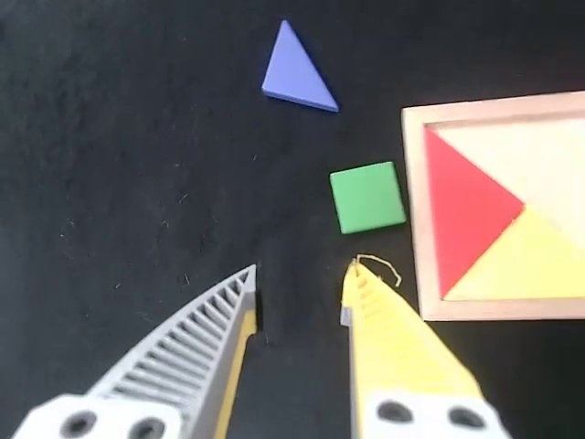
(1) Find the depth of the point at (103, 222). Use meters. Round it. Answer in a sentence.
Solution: The distance between the lens and the point at (103, 222) is 0.26 m.
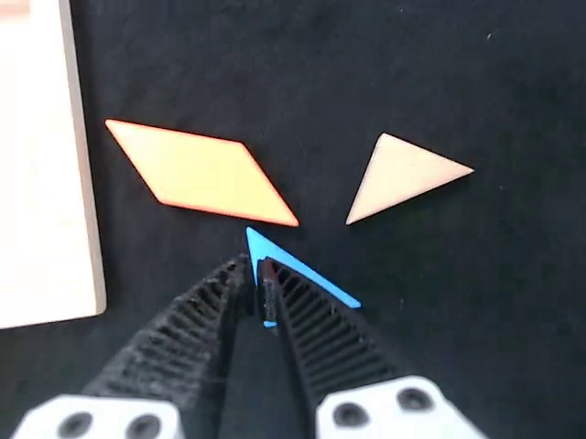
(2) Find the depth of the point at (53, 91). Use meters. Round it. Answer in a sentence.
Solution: The distance between the lens and the point at (53, 91) is 0.15 m.
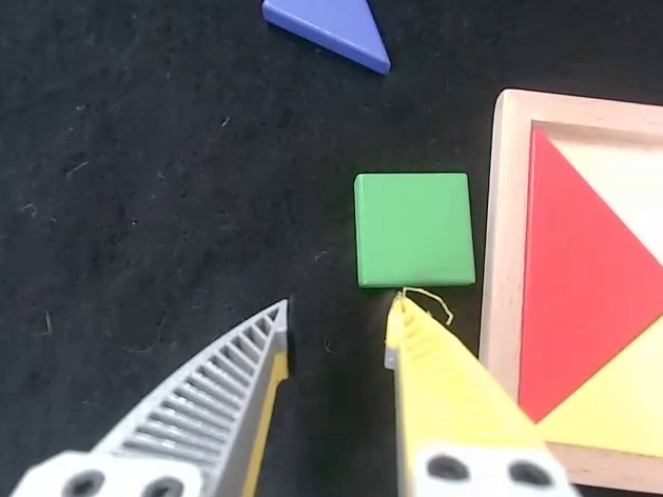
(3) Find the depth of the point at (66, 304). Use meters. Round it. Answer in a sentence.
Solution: The distance between the lens and the point at (66, 304) is 0.15 m.
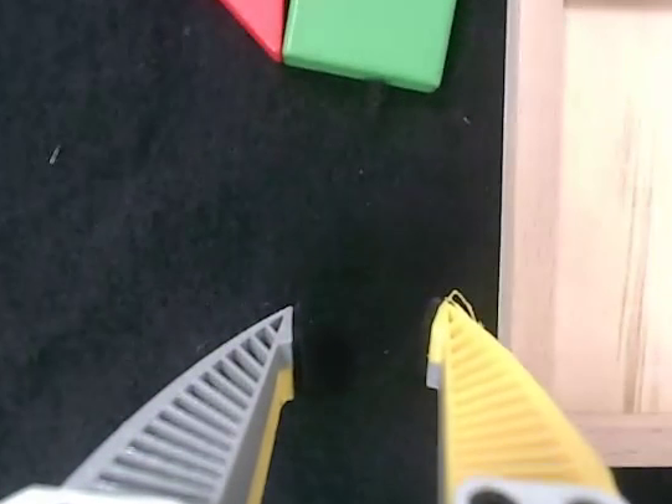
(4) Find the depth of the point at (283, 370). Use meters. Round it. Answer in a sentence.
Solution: The distance between the lens and the point at (283, 370) is 0.11 m.
